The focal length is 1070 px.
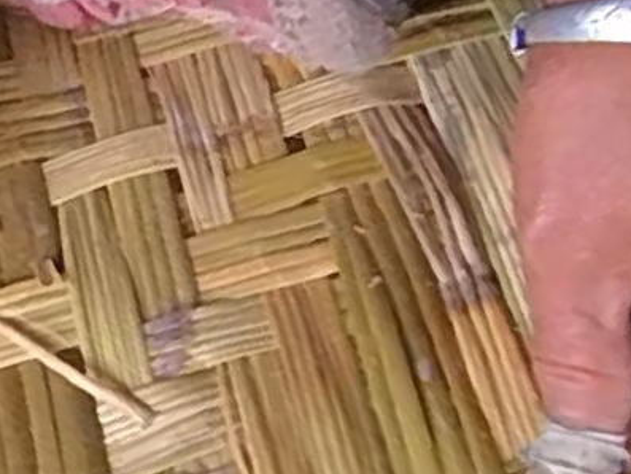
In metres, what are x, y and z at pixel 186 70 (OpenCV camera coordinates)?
(-0.042, -0.054, 0.347)

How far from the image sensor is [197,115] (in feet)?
1.102

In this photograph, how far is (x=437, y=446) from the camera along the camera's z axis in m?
0.283

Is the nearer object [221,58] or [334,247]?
[334,247]

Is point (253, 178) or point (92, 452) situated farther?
point (253, 178)

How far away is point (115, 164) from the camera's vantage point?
0.326m

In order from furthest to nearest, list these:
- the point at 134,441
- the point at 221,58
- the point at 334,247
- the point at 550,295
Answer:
the point at 221,58
the point at 334,247
the point at 134,441
the point at 550,295

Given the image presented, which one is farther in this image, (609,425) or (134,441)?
(134,441)

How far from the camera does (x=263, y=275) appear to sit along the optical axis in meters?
0.308

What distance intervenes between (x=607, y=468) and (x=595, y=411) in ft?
0.050

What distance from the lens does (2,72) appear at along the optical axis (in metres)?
0.347

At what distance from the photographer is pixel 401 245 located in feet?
1.017

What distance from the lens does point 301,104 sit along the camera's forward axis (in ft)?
1.107

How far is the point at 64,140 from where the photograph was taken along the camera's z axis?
334 millimetres

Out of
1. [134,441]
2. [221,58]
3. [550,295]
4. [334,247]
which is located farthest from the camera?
[221,58]

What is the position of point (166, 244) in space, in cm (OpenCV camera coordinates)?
(-4.4, 0.2, 31.3)

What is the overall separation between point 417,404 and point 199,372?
60 mm

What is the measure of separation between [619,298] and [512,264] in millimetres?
67

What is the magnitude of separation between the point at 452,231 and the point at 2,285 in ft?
0.434

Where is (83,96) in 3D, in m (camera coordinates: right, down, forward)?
(-0.075, -0.045, 0.342)

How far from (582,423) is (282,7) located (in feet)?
0.431

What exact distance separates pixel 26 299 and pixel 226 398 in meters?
0.067

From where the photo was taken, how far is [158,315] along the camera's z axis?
300 mm
